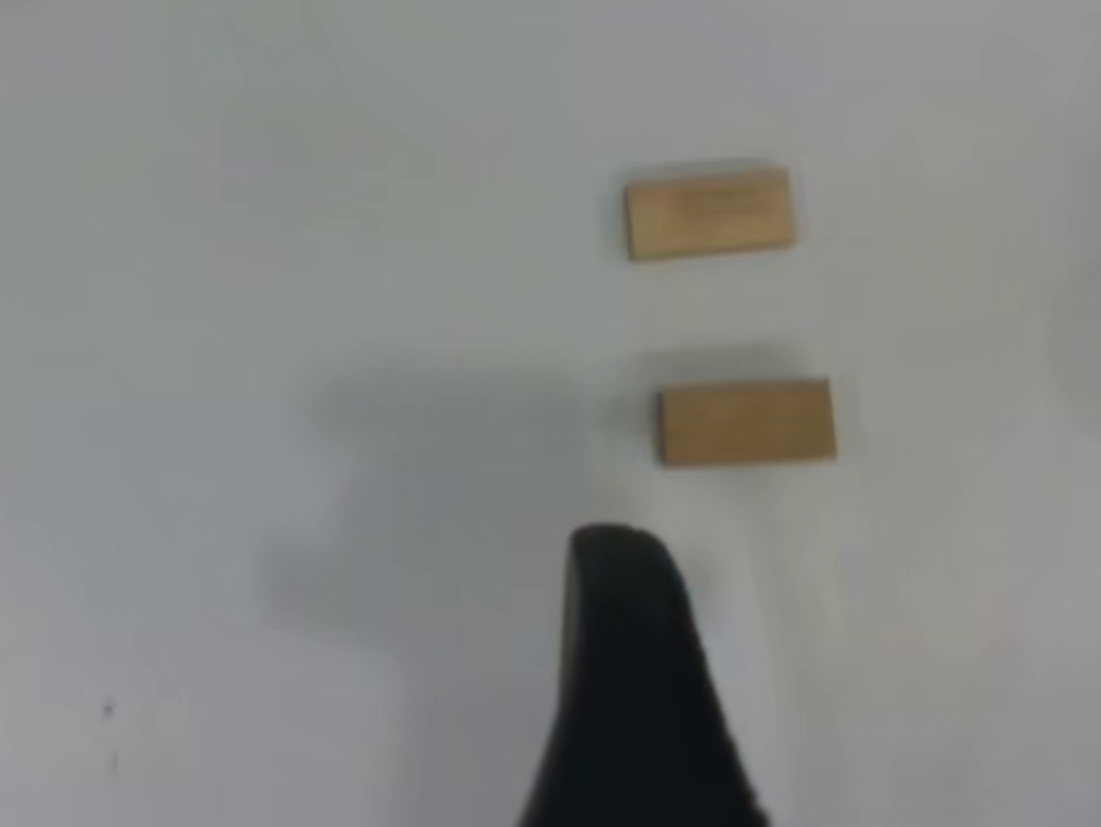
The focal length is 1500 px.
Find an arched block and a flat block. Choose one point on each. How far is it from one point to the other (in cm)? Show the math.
Arched block: at (746, 423), depth ≈ 55.4 cm
Flat block: at (709, 214), depth ≈ 58.5 cm
Gap in the image plane ≈ 7.9 cm
Depth gap = 58.5 - 55.4 = 3.1 cm
Straight-line distance = √(gap in the image plane² + depth gap²) = √(7.9² + 3.1²) = 8.5 cm
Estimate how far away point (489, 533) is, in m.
0.59
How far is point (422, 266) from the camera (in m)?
0.61
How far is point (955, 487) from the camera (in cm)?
57.1
